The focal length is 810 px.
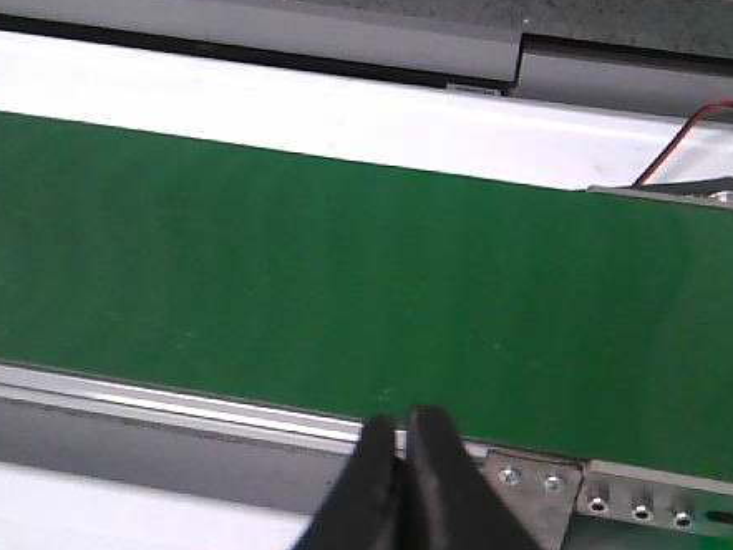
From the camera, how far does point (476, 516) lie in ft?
0.276

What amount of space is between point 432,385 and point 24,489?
0.177 metres

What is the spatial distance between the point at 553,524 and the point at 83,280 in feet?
0.685

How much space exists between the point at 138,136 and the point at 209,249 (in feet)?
0.299

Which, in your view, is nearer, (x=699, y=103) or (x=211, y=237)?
(x=211, y=237)

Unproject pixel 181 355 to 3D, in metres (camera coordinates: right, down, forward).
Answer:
(-0.070, 0.030, 0.314)

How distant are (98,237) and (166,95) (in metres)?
0.224

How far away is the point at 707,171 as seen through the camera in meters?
0.505

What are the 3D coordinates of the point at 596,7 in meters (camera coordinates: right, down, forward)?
(0.140, -0.163, 0.490)

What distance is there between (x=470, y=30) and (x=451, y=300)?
0.272m

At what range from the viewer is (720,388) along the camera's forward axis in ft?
0.993

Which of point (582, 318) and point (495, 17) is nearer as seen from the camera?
point (582, 318)

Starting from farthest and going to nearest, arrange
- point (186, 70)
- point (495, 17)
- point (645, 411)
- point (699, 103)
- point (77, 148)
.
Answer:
point (186, 70), point (699, 103), point (495, 17), point (77, 148), point (645, 411)

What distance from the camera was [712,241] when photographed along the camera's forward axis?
360 mm

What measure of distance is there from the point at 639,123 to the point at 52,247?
376mm

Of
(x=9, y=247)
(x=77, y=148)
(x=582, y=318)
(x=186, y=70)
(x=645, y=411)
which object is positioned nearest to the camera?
(x=645, y=411)

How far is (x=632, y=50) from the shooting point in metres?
0.539

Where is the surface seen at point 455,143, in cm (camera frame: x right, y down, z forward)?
(5.7, -8.5, 52.1)

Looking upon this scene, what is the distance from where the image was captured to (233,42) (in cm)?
58.5

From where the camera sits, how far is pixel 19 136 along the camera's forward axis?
40.8 centimetres

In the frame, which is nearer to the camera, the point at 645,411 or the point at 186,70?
the point at 645,411

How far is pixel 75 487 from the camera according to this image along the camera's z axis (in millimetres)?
349

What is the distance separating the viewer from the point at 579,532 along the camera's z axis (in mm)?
336
